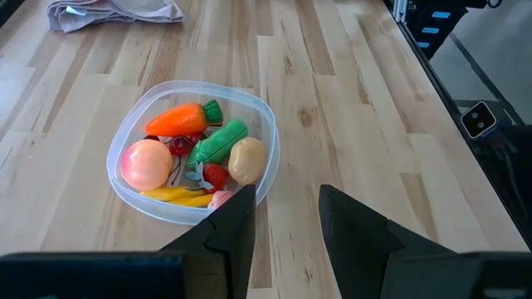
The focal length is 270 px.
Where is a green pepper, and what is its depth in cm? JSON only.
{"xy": [218, 142], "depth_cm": 31.7}
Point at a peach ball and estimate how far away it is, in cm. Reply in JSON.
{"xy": [146, 163], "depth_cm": 27.8}
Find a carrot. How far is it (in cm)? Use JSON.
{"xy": [177, 120], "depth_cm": 31.8}
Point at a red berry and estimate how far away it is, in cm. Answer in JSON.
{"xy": [214, 174], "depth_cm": 29.9}
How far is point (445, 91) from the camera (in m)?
0.48
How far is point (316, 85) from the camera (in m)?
0.45
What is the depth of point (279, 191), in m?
0.33
